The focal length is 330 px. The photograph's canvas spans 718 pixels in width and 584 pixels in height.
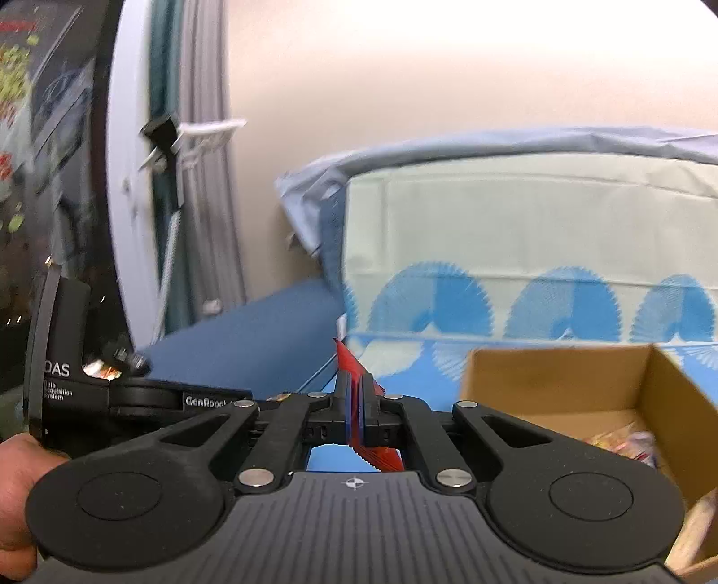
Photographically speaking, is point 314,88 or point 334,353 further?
point 314,88

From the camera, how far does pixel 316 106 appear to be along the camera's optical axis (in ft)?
2.971

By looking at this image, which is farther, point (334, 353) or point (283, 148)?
point (283, 148)

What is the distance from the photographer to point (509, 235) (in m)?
0.641

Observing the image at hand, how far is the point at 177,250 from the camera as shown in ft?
2.704

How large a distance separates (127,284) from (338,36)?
1.092 meters

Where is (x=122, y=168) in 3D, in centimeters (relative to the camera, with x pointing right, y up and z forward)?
(-81.0, 46.1, 88.6)

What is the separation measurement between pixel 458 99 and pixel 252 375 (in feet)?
2.712

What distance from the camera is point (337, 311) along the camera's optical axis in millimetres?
726

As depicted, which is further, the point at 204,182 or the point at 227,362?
the point at 204,182

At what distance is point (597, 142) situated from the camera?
1.814ft

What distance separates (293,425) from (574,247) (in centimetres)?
70.9

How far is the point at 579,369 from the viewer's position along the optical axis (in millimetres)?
369

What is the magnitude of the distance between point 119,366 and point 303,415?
14.63 inches

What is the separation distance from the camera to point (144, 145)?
86.0 centimetres

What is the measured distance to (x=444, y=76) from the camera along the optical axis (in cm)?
74.5

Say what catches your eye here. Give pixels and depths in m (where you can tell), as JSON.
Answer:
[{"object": "thin red packet", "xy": [352, 373]}, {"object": "open cardboard box", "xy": [584, 387], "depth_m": 0.372}]

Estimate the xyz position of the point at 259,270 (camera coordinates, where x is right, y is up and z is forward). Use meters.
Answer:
(-0.335, 0.108, 1.126)
